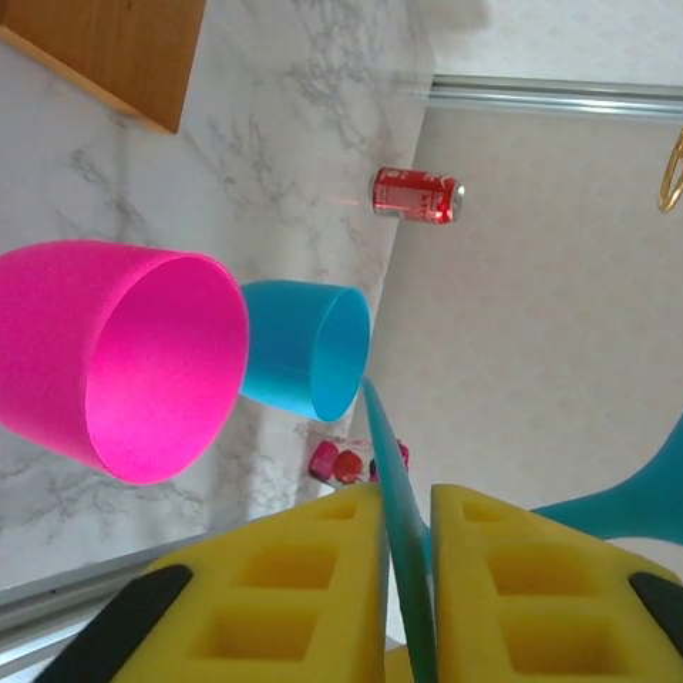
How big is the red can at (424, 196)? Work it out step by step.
Actual span ≈ 12.2 cm
Opposite edges: (370, 189), (461, 202)
Span in pixels = √((461 - 370)² + (202 - 189)²) = 92 px
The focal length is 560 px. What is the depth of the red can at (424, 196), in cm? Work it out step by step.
Distance = focal length · actual span / span in pixels = 560 · 12.2 / 92 = 74.3 cm
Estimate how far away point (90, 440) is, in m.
0.17
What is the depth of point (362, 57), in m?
0.65
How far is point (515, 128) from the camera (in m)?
0.91
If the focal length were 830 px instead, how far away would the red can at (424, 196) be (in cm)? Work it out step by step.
Distance = focal length · actual span / span in pixels = 830 · 12.2 / 92 = 110.1 cm
